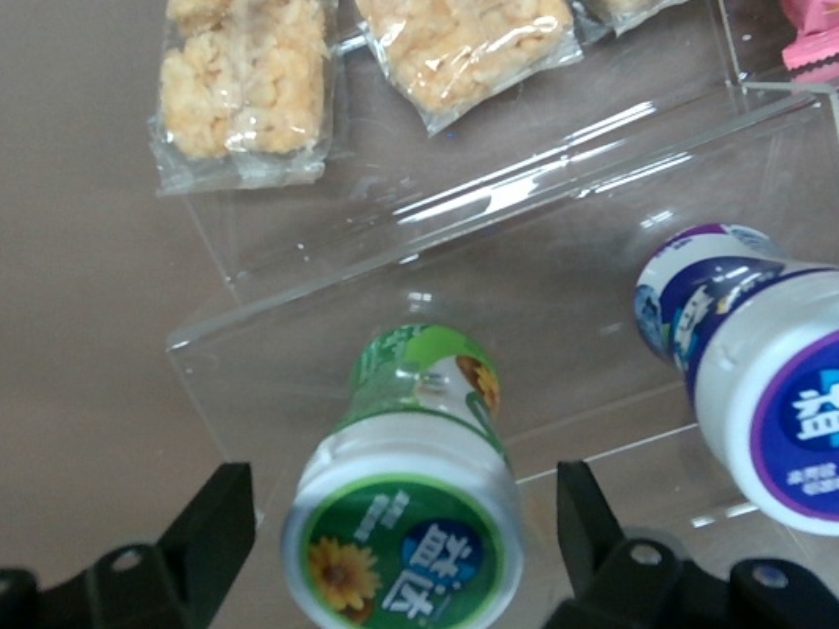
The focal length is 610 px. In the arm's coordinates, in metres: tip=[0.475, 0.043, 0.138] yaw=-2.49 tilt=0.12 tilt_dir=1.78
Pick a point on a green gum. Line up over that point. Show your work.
Green gum: pixel (417, 509)
Going straight down, the gripper lands at: (409, 475)
Offset right in the picture ≈ 0.005 m
Offset up in the picture ≈ 0.007 m, after correcting for the viewing angle (in raw pixels, the point is below the landing spot)
Picture right, in the arm's axes = (cos(yaw), sin(yaw)) = (cos(-2.49), sin(-2.49)) = (-0.795, -0.606)
Picture up, in the arm's axes = (-sin(yaw), cos(yaw)) = (0.606, -0.795)
Move = offset right × picture right + offset up × picture up = 0.005 × (-0.795, -0.606) + 0.007 × (0.606, -0.795) = (0.000, -0.009) m
Goal = tip + move = (0.475, 0.043) + (0.000, -0.009) = (0.475, 0.034) m
Length of the move = √(0.000² + (-0.009)²) = 0.009 m
Lined up before moving (within 0.02 m)? 0.009 < 0.02, so yes
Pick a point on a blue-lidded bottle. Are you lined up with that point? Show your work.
Blue-lidded bottle: pixel (797, 369)
Going straight down, the gripper lands at: (409, 475)
Offset right in the picture ≈ 0.080 m
Offset up in the picture ≈ 0.039 m
Picture right, in the arm's axes = (cos(yaw), sin(yaw)) = (cos(-2.49), sin(-2.49)) = (-0.795, -0.606)
Picture up, in the arm's axes = (-sin(yaw), cos(yaw)) = (0.606, -0.795)
Move = offset right × picture right + offset up × picture up = 0.080 × (-0.795, -0.606) + 0.039 × (0.606, -0.795) = (-0.040, -0.079) m
Goal = tip + move = (0.475, 0.043) + (-0.040, -0.079) = (0.435, -0.036) m
Length of the move = √((-0.040)² + (-0.079)²) = 0.089 m
Lined up (within 0.02 m)? 0.089 ≥ 0.02, so no
